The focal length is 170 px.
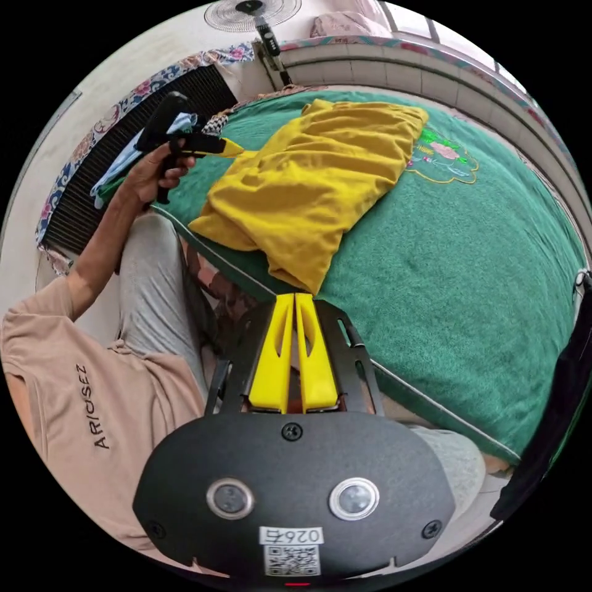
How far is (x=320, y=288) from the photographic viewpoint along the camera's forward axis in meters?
0.224

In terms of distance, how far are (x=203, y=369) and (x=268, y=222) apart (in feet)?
1.303

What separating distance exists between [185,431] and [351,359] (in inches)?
2.87

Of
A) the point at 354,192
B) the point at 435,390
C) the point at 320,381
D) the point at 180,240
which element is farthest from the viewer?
the point at 180,240

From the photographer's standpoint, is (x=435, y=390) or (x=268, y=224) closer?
(x=435, y=390)

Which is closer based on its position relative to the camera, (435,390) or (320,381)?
(320,381)

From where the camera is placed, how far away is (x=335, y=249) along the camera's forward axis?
8.17 inches

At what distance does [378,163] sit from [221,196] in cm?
26.6

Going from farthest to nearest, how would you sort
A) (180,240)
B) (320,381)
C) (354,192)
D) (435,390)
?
(180,240), (354,192), (435,390), (320,381)

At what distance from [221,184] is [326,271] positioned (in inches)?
10.47

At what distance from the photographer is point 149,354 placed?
0.274 meters

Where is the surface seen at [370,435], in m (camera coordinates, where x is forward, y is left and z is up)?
(0.042, -0.023, -0.042)

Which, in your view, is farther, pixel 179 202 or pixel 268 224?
pixel 179 202

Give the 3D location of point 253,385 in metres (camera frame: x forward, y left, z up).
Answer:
(0.066, 0.019, -0.034)

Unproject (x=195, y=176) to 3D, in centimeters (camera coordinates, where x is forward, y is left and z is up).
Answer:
(42.6, 33.7, 41.3)

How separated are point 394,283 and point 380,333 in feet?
0.221

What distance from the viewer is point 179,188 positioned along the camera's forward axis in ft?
1.438

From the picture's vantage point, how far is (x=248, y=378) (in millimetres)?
67

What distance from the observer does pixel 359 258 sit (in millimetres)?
222

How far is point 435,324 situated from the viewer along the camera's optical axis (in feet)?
0.567

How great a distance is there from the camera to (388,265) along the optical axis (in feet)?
0.688

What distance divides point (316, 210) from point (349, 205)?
0.045 m

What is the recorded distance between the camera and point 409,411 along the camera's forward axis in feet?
0.551
